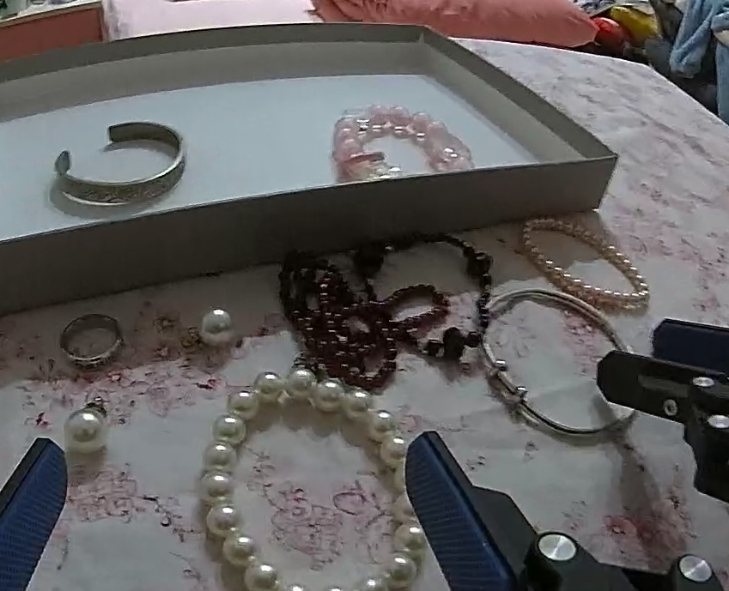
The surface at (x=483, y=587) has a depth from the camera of 77 mm.
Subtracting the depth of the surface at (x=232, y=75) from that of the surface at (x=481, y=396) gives -148 mm.
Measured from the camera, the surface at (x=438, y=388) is 171 mm away.
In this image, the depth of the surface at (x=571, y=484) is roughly 153 mm.
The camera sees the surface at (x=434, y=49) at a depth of 372 mm.
